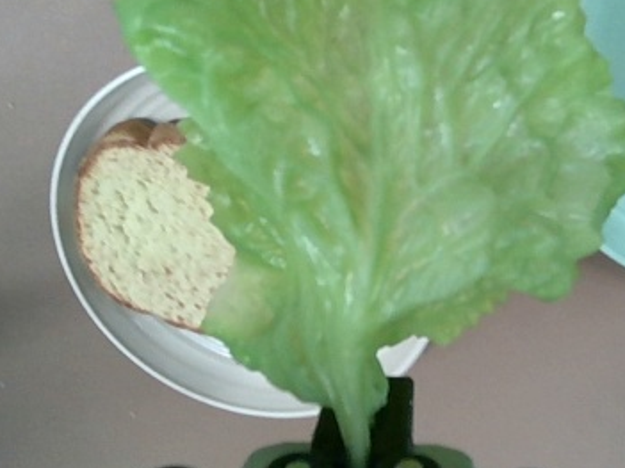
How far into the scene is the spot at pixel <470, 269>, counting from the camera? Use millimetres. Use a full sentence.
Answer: The estimated depth of the spot at pixel <470, 269> from the camera is 131 millimetres.
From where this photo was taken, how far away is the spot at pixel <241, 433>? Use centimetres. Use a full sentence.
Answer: Looking through the camera, the spot at pixel <241, 433> is about 43.7 centimetres away.
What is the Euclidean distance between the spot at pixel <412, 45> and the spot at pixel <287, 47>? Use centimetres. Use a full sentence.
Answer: The Euclidean distance from the spot at pixel <412, 45> to the spot at pixel <287, 47> measures 2.4 centimetres.
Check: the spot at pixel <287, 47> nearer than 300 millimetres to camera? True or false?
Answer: True.
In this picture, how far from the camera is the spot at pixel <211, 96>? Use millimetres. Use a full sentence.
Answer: Along the camera's viewing axis, the spot at pixel <211, 96> is 133 millimetres out.
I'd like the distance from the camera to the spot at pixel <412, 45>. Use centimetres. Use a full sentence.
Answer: The z-distance from the camera to the spot at pixel <412, 45> is 13.0 centimetres.
